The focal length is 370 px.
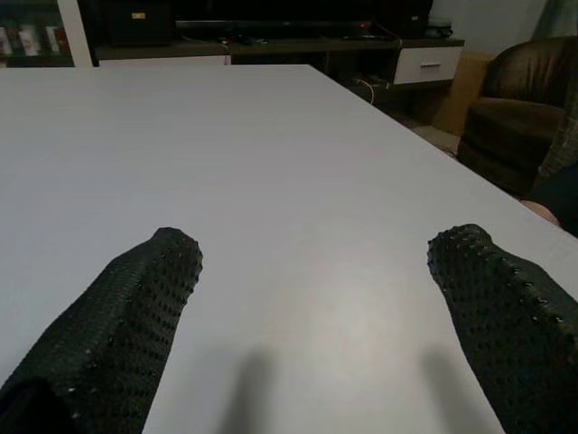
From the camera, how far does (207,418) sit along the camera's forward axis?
0.134 metres

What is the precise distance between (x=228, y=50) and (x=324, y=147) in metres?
1.186

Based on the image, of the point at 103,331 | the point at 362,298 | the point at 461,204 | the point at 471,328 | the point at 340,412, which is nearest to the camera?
the point at 103,331

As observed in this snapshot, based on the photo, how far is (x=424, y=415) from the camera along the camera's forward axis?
0.140 metres

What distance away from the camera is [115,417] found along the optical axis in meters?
0.062

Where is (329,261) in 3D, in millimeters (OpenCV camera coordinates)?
(24, 28, 212)

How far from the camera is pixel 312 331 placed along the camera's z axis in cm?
17.0

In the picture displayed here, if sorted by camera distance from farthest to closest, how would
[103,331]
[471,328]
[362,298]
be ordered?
[362,298] → [471,328] → [103,331]

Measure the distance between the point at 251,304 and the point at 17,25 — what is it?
1403 millimetres

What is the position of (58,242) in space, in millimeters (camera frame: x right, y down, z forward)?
(-134, 17, 215)

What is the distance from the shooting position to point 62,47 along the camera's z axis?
1.205 m

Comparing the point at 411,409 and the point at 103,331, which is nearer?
the point at 103,331

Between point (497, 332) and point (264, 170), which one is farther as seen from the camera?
point (264, 170)

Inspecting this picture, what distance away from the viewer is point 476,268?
8.4cm

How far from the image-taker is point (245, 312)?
177 mm

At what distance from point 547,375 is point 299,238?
17.2cm

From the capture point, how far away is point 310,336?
16.7cm

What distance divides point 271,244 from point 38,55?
4.491 ft

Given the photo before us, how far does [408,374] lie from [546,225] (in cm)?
17.9

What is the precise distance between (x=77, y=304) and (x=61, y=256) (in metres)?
0.167

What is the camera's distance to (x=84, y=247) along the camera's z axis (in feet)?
0.699

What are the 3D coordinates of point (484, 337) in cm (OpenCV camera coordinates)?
(4.3, 2.7, 8.0)

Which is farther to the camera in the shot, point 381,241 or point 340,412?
point 381,241
